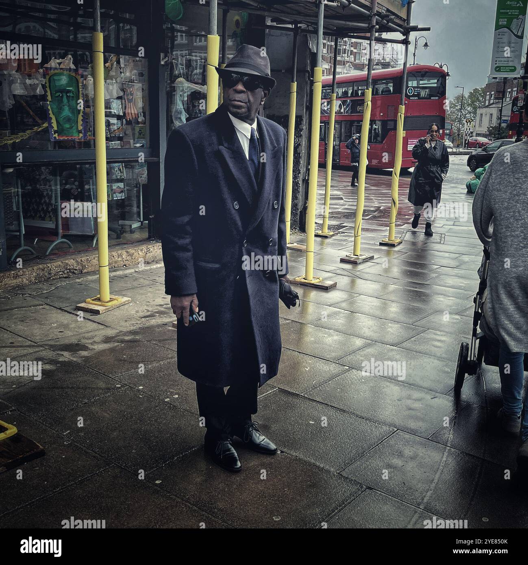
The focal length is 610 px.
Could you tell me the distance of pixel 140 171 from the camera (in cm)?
852

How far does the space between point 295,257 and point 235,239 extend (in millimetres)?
5800

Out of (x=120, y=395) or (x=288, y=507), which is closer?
(x=288, y=507)

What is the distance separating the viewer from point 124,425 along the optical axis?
12.3ft

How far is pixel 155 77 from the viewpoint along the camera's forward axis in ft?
27.0

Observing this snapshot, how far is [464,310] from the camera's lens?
6.52 metres

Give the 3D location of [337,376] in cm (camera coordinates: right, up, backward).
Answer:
(56, -72, -466)

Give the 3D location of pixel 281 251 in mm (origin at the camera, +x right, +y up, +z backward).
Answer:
(99, 181, -3539)

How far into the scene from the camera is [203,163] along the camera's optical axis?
311 centimetres

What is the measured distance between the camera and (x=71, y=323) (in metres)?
5.70

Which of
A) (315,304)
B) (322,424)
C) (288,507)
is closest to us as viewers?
(288,507)

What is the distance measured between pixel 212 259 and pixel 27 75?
195 inches

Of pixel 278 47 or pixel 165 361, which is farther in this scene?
pixel 278 47

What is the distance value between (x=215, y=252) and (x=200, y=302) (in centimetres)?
28

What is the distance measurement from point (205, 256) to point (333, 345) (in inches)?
96.7

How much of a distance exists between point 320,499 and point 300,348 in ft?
7.47

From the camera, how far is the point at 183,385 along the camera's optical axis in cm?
438

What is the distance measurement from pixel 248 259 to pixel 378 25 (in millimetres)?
6921

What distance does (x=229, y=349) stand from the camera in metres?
3.22

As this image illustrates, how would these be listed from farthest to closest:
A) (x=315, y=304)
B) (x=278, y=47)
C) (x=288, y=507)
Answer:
(x=278, y=47), (x=315, y=304), (x=288, y=507)

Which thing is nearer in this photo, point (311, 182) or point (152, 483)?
point (152, 483)

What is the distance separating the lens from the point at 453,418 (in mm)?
4000

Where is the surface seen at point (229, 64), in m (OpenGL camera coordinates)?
(-0.19, 1.16, -3.23)
